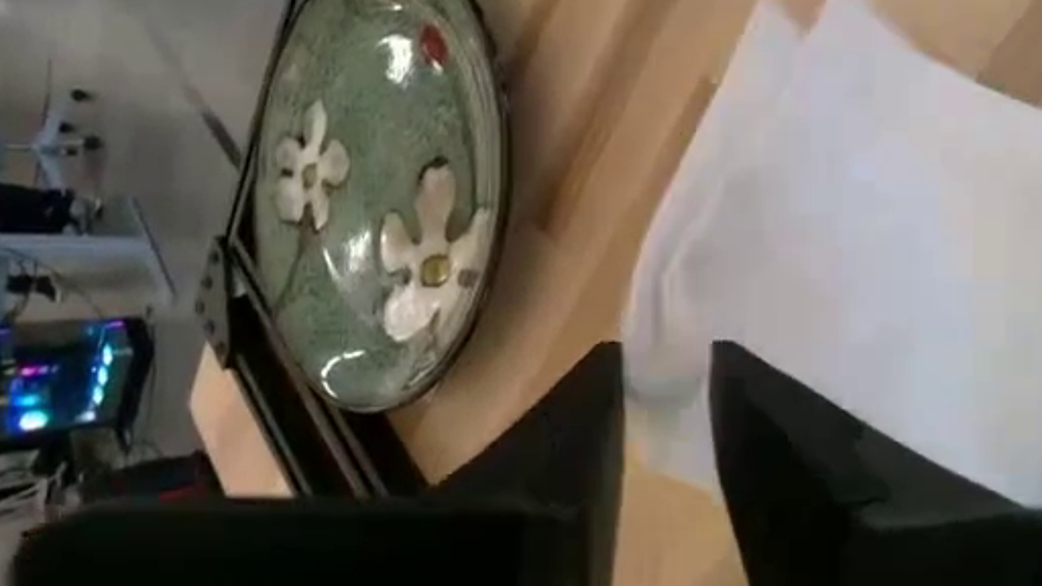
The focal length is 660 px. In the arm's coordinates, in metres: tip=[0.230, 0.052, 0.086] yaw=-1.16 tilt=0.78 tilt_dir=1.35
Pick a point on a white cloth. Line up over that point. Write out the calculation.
White cloth: at (963, 263)
Where the gripper would land: (835, 354)
Gap right in the picture ~ 0.033 m
Gap up in the picture ~ 0.023 m
Picture right, in the arm's axes = (cos(yaw), sin(yaw)) = (cos(-1.16), sin(-1.16)) = (0.399, -0.917)
Picture up, in the arm's axes = (-sin(yaw), cos(yaw)) = (0.917, 0.399)
Move = gap right * picture right + gap up * picture up = 0.033 * (0.399, -0.917) + 0.023 * (0.917, 0.399) = (0.034, -0.021) m
New position = tip + move = (0.230, 0.052) + (0.034, -0.021) = (0.264, 0.031) m
Length of the move = sqrt(0.034**2 + (-0.021)**2) = 0.040 m
Lined up already (within 0.02 m)? 0.040 >= 0.02, so no
